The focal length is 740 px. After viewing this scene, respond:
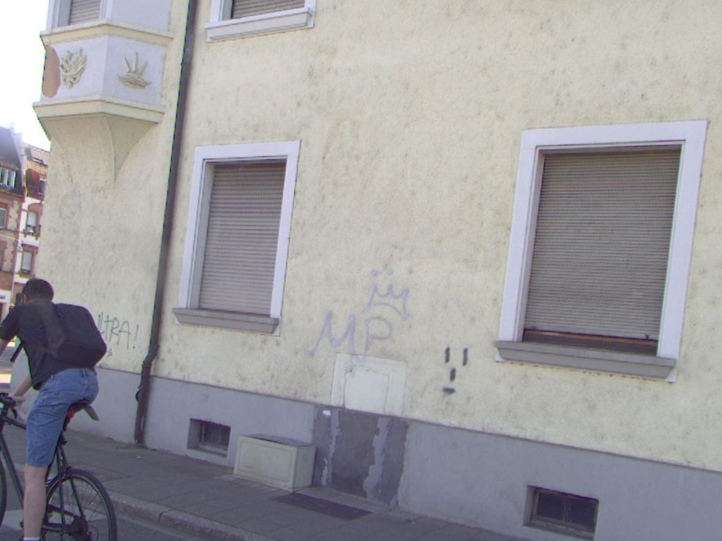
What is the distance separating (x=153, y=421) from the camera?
28.5 ft

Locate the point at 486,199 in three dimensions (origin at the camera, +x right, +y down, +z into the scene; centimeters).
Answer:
(118, -63, 718)

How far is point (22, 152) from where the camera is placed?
67723 millimetres

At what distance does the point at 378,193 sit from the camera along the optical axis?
7730 mm

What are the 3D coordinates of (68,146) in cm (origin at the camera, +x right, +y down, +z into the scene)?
(-393, -159, 993)

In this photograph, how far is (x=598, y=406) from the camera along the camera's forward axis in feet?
21.0

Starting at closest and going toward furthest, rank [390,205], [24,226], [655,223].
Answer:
[655,223]
[390,205]
[24,226]

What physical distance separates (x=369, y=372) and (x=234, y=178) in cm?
296

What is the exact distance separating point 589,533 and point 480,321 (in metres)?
3.46

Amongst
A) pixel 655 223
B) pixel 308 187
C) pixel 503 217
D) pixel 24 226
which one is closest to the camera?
pixel 655 223

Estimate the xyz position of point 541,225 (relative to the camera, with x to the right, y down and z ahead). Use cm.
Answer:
(167, -39, 705)

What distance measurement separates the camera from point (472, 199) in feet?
23.8

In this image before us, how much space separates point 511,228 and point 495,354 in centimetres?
114

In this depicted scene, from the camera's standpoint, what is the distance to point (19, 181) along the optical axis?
66149 mm

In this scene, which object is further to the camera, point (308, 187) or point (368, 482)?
point (308, 187)

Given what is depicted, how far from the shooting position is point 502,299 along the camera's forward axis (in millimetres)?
6970

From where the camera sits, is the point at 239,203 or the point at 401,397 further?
the point at 239,203

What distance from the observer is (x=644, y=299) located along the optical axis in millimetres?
6520

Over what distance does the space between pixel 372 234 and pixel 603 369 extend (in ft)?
8.62

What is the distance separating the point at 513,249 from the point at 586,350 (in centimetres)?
111

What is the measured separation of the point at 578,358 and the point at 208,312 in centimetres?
441

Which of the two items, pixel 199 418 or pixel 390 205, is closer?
pixel 390 205

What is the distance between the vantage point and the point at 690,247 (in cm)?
626
